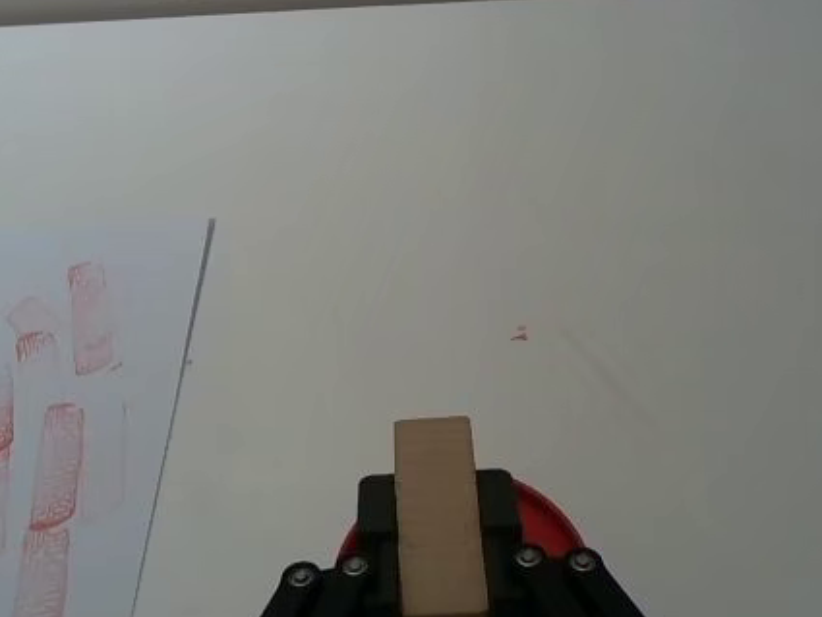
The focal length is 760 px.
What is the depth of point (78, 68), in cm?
34.3
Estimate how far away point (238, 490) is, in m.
0.22
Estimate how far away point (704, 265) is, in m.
0.26
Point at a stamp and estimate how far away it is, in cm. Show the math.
Location: (438, 505)
Edges: (398, 536), (481, 532)
Span in pixels = sqrt((481 - 398)^2 + (536 - 532)^2) = 83 px
True span: about 1.7 cm
Distance from the camera = focal length * true span / span in pixels = 760 * 1.7 / 83 = 15.6 cm
